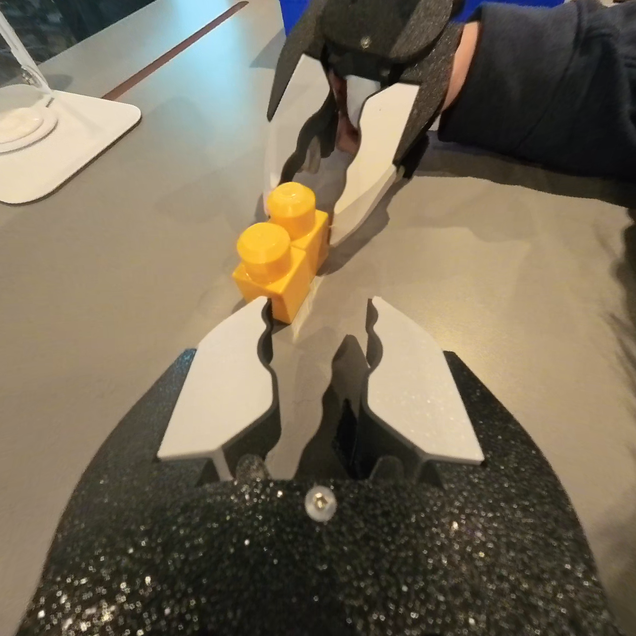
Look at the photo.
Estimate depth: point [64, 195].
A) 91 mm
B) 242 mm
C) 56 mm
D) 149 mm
B
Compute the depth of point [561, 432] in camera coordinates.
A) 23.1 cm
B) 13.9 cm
B
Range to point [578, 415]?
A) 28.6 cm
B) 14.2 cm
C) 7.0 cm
B
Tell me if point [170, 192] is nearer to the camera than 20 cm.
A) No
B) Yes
A
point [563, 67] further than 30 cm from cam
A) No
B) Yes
A
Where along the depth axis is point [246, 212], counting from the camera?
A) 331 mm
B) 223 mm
B
